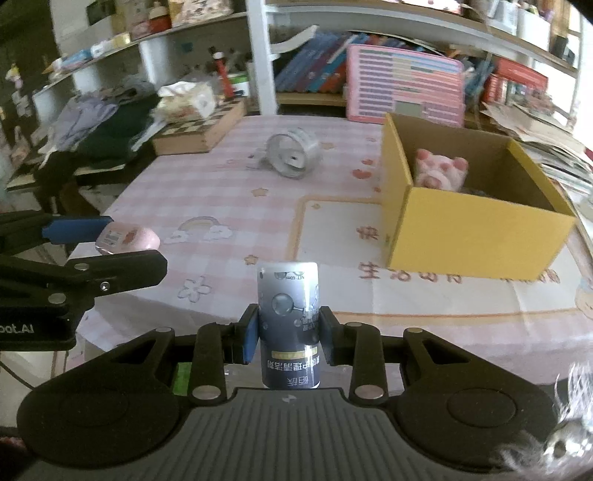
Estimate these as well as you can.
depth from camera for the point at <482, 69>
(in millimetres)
515
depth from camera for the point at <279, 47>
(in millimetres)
588
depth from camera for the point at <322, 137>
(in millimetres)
574
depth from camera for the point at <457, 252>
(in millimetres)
267
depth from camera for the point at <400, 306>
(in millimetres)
277
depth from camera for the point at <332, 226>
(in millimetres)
369
